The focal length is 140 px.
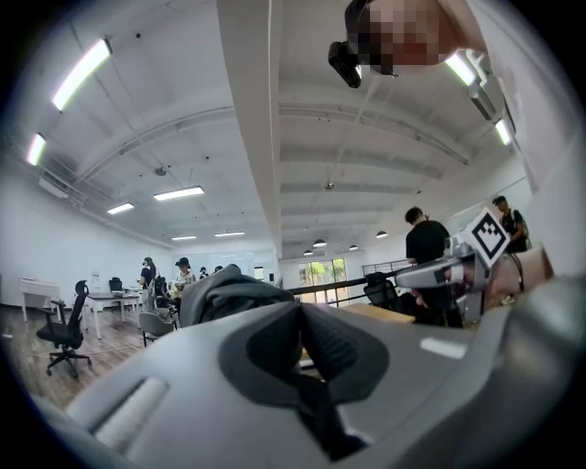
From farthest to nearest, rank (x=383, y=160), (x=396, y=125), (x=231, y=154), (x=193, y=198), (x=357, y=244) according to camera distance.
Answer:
(x=357, y=244) > (x=193, y=198) > (x=383, y=160) > (x=231, y=154) > (x=396, y=125)

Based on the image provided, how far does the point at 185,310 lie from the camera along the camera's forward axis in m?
0.206

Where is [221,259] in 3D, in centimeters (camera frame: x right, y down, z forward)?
(-342.9, 110.6, 570.8)

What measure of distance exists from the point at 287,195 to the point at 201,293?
183.19 inches

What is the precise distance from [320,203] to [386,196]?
2.969 metres

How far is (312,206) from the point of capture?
562.0 centimetres

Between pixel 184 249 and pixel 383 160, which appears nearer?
pixel 383 160

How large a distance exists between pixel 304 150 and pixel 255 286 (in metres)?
3.272

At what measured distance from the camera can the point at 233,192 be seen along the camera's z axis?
4.047 m

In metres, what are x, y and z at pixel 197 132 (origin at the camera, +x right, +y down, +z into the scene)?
(-1.853, -1.906, 1.874)

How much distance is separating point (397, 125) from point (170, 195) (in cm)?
475.2

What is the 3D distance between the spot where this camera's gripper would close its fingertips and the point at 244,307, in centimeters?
17.2

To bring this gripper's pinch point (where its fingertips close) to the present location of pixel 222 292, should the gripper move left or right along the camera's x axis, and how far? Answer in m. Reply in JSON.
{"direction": "left", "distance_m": 0.137}

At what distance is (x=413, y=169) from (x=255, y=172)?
15.835 ft

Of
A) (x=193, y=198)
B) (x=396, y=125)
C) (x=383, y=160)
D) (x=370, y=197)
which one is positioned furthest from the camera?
(x=370, y=197)

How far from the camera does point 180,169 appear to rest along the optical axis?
8.526 ft

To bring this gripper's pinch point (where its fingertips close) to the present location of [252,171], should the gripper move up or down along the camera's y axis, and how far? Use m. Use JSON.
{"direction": "up", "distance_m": 0.664}

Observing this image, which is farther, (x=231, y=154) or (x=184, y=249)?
(x=184, y=249)

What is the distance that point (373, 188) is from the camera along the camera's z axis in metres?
4.617

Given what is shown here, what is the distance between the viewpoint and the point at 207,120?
5.158ft

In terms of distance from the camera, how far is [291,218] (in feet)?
19.829

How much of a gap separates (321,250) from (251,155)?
6.611 metres

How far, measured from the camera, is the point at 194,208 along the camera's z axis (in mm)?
4411

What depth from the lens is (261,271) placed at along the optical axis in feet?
19.762

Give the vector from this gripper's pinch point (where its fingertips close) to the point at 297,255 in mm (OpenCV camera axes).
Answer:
(-27, 998, 7083)

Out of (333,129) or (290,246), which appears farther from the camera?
(290,246)

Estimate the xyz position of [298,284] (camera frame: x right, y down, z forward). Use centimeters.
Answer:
(2.8, 254.0, 688.1)
